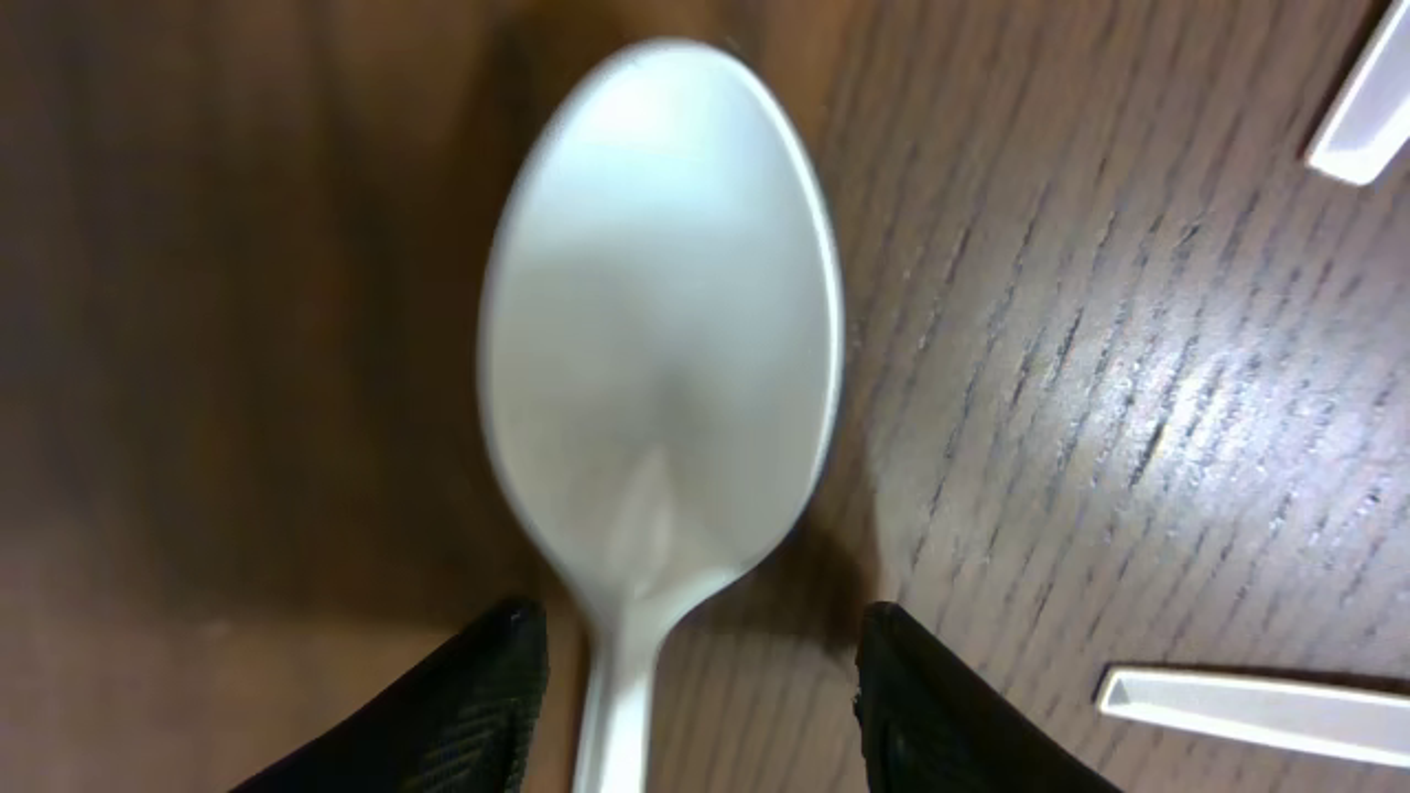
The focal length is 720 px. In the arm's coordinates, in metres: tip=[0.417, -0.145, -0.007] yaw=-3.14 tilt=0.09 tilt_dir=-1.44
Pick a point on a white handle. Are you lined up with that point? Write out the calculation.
White handle: pixel (1325, 719)
Where the gripper would land: (697, 633)
Offset right in the image: about 0.088 m
Offset up in the image: about -0.012 m
Image right, in the arm's axes = (cos(yaw), sin(yaw)) = (cos(-3.14), sin(-3.14)) = (-1.000, -0.002)
Image up, in the arm's axes = (-sin(yaw), cos(yaw)) = (0.002, -1.000)
Move = offset right * image right + offset up * image up = 0.088 * (-1.000, -0.002) + (-0.012) * (0.002, -1.000) = (-0.088, 0.012) m
New position = tip + move = (0.417, -0.145) + (-0.088, 0.012) = (0.329, -0.133) m
Length of the move = sqrt((-0.088)^2 + 0.012^2) = 0.089 m
Lined up (within 0.02 m)? 0.089 >= 0.02, so no
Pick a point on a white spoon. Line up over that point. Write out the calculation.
White spoon: pixel (664, 311)
Where the gripper would land: (697, 633)
Offset right in the image: about -0.004 m
Offset up in the image: about 0.046 m
Image right, in the arm's axes = (cos(yaw), sin(yaw)) = (cos(-3.14), sin(-3.14)) = (-1.000, -0.002)
Image up, in the arm's axes = (-sin(yaw), cos(yaw)) = (0.002, -1.000)
Move = offset right * image right + offset up * image up = -0.004 * (-1.000, -0.002) + 0.046 * (0.002, -1.000) = (0.004, -0.046) m
New position = tip + move = (0.417, -0.145) + (0.004, -0.046) = (0.421, -0.191) m
Length of the move = sqrt(0.004^2 + (-0.046)^2) = 0.046 m
Lined up before moving (within 0.02 m)? 0.046 >= 0.02, so no
